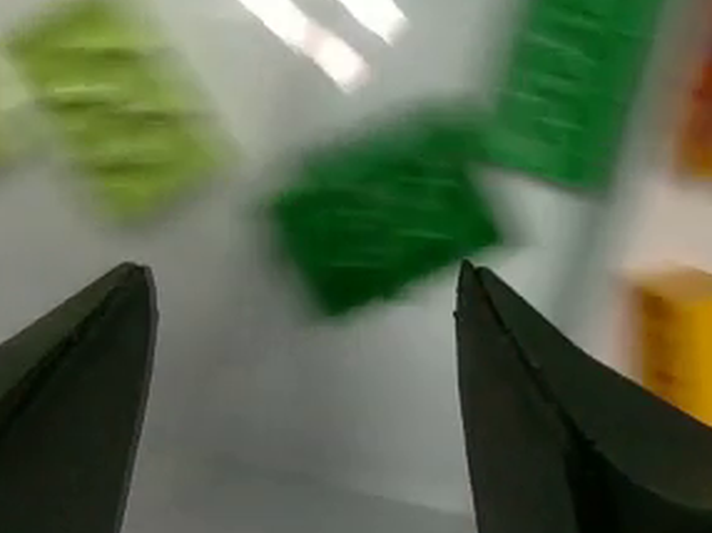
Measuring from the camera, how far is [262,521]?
0.258 m

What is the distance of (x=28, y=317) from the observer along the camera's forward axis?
236 millimetres

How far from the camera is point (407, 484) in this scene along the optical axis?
0.260m

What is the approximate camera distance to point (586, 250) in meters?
0.253

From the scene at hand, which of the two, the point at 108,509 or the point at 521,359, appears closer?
the point at 521,359

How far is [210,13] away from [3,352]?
0.138 m

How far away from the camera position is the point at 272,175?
0.236 m

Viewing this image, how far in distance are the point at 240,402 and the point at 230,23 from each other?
3.69 inches

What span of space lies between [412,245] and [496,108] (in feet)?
0.156

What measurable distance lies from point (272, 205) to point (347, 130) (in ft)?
0.121

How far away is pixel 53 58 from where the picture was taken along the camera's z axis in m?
0.204

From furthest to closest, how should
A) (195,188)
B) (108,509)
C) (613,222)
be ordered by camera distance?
(613,222) → (195,188) → (108,509)

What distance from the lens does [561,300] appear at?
0.837ft

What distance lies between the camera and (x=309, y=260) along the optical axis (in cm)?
21.0

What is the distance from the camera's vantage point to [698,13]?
9.12 inches

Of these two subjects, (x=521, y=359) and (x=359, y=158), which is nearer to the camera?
(x=521, y=359)

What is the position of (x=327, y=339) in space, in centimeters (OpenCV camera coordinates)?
(-0.7, 1.8, 24.9)

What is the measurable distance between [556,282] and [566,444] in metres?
0.171

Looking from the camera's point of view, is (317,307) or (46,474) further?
(317,307)

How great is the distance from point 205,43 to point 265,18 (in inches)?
0.61

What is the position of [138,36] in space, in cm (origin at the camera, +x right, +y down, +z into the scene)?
(-4.9, -5.2, 21.6)

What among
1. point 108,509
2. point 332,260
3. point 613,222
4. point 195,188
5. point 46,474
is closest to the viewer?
point 46,474

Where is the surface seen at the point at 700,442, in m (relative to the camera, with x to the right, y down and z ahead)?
(0.030, 0.015, 0.086)
